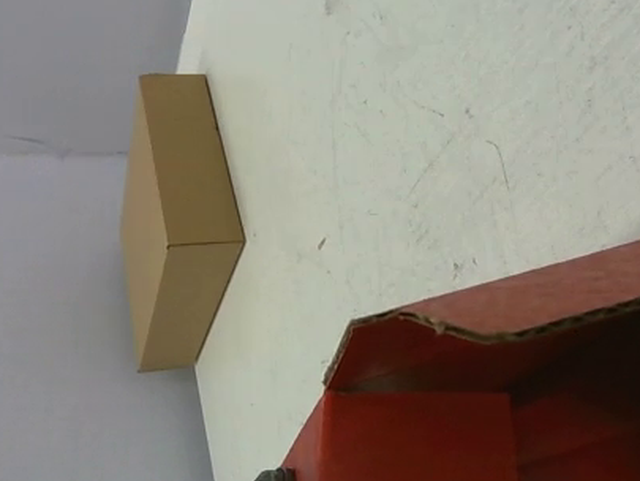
How far is the surface at [315, 302] to the surface at [67, 445] (mm)?
=> About 427 millimeters.
How far is the surface at [21, 451] to the surface at [430, 111] (mm)?
=> About 590 millimeters.
How far is the surface at [515, 166] to the surface at [226, 220] (mm)?
=> About 317 millimeters.
Which is the more distant of the surface at [67, 445] and the surface at [226, 220]?
=> The surface at [67, 445].
Compute the depth of the surface at [315, 302] in camera coordinates. Answer in mm.
=> About 367 millimeters.
Next: depth of the surface at [21, 451] minus depth of the surface at [430, 111]. Answer in mm.
=> About 386 millimeters.
From where this photo was taken, how far away is the surface at [160, 293] (mm)?
=> About 520 millimeters.
the camera and the surface at [515, 166] more than 100 millimeters apart?
=> Yes.
